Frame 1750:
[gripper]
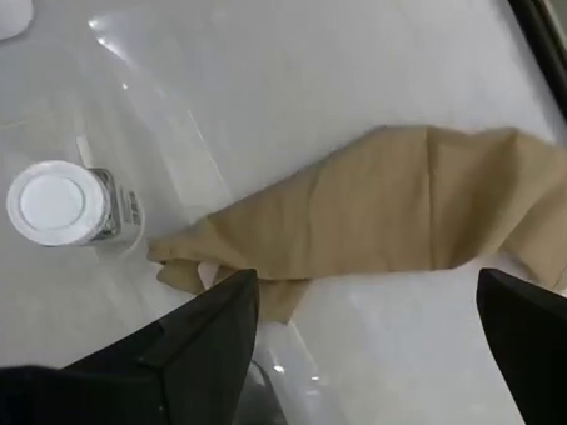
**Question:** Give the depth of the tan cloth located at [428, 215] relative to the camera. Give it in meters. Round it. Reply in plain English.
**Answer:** The tan cloth located at [428, 215] sits 0.34 m from the camera.

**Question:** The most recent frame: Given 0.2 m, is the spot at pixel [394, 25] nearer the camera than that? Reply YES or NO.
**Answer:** NO.

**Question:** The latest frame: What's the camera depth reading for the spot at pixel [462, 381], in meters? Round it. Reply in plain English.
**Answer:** Measured from the camera, the spot at pixel [462, 381] is 0.34 m away.

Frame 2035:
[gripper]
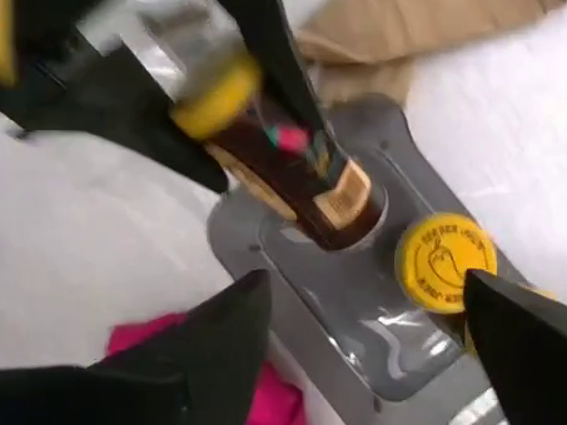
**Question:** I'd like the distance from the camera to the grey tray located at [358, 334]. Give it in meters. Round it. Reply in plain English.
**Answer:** The distance between the lens and the grey tray located at [358, 334] is 0.30 m.

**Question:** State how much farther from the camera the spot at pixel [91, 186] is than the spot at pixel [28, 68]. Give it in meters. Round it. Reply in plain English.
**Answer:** The spot at pixel [91, 186] is more remote from the camera than the spot at pixel [28, 68] by 0.21 m.

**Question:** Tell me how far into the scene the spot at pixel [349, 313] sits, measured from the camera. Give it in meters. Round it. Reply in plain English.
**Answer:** The camera depth at the spot at pixel [349, 313] is 0.30 m.

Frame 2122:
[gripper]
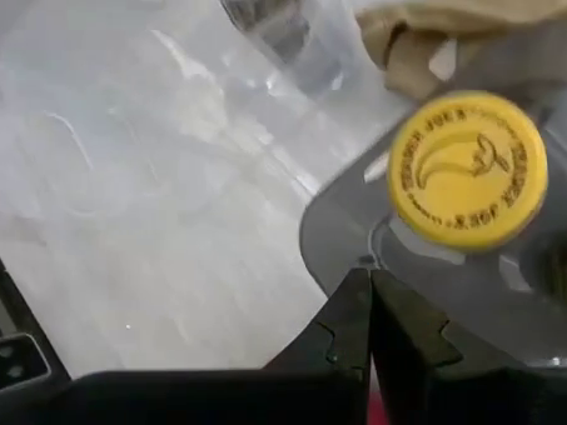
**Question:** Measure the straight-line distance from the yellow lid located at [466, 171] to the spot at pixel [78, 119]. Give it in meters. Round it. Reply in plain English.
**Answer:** A straight line from the yellow lid located at [466, 171] to the spot at pixel [78, 119] would be 0.34 m long.

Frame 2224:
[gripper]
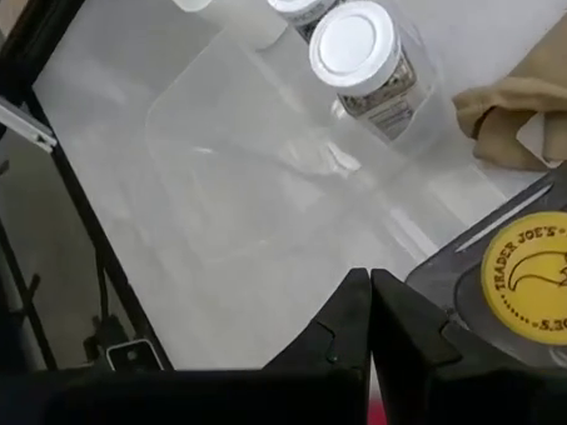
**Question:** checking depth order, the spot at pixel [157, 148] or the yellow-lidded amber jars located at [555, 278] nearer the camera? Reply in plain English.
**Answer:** Of the spot at pixel [157, 148] and the yellow-lidded amber jars located at [555, 278], the camera is closer to the yellow-lidded amber jars located at [555, 278].

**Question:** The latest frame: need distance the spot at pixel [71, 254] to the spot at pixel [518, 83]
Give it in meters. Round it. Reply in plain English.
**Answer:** The spot at pixel [518, 83] lies at a distance from the spot at pixel [71, 254] of about 0.50 m.

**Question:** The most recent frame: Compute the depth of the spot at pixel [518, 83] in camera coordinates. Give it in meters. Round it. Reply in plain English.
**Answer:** The distance between the lens and the spot at pixel [518, 83] is 0.21 m.

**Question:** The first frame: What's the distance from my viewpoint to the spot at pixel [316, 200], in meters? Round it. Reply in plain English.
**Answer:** The spot at pixel [316, 200] lies at roughly 0.33 m from the camera.

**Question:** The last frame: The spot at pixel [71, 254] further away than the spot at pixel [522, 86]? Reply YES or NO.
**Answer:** YES.

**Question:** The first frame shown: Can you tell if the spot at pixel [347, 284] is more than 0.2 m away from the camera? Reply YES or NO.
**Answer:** YES.

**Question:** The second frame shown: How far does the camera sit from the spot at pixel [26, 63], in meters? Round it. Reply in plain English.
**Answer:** The camera depth at the spot at pixel [26, 63] is 0.14 m.

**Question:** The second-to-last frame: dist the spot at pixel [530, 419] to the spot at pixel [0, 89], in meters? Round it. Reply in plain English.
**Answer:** Measured in 3D, the distance from the spot at pixel [530, 419] to the spot at pixel [0, 89] is 0.50 m.

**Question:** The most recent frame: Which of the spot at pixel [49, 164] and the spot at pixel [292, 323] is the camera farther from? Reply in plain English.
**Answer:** Of the spot at pixel [49, 164] and the spot at pixel [292, 323], the more distant from the viewpoint is the spot at pixel [49, 164].

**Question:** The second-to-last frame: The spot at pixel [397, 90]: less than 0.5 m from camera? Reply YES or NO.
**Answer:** YES.

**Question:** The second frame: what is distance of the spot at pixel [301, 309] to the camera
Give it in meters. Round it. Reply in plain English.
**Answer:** Seen from the camera, the spot at pixel [301, 309] lies at a depth of 0.31 m.

